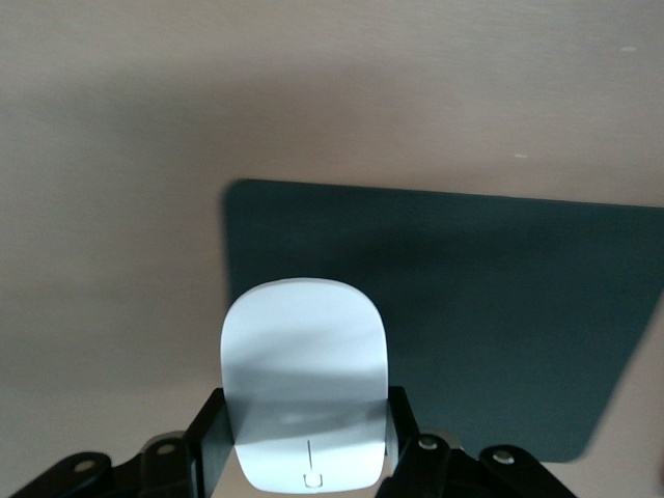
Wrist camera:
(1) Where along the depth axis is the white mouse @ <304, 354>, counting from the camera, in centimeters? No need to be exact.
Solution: Approx. 14 cm
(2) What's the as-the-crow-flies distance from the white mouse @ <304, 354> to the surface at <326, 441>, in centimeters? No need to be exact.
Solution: Approx. 4 cm
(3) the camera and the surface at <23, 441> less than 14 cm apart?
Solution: No
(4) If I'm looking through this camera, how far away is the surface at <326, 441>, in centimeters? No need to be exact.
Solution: Approx. 15 cm
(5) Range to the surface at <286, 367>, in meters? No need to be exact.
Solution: Approx. 0.14 m
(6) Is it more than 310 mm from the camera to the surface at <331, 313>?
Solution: No
